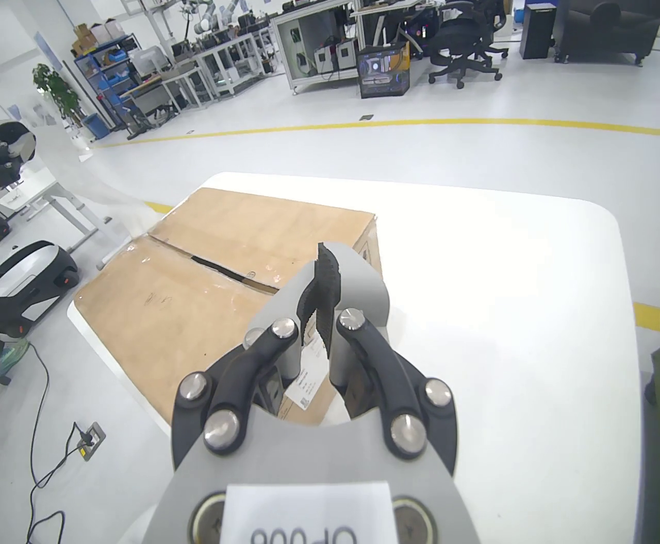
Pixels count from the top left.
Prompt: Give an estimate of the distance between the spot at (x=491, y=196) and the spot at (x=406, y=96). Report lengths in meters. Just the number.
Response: 2.55

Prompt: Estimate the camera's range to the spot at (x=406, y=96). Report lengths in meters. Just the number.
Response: 2.39

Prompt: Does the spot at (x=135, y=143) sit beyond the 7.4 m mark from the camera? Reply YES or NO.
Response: NO.

